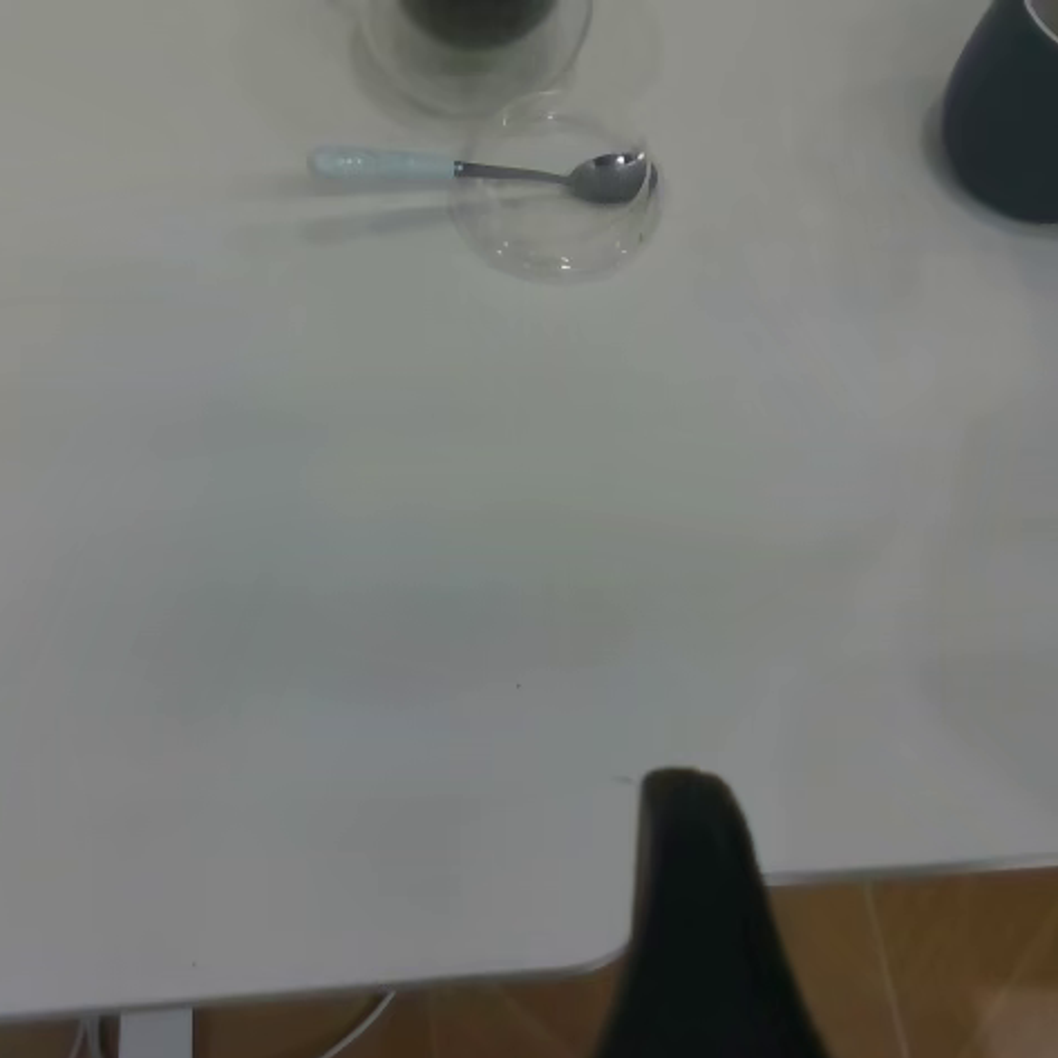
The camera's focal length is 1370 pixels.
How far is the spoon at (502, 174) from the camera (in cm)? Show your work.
Real size ~ 14.3 cm
Opposite edges: (311, 170), (644, 178)
Apparent size = sqrt((644 - 311)**2 + (178 - 170)**2) = 333 px
Depth = focal length * real size / apparent size = 1370 * 14.3 / 333 = 58.8 cm
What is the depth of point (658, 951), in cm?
9.4
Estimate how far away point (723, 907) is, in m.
0.10
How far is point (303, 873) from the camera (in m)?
0.47
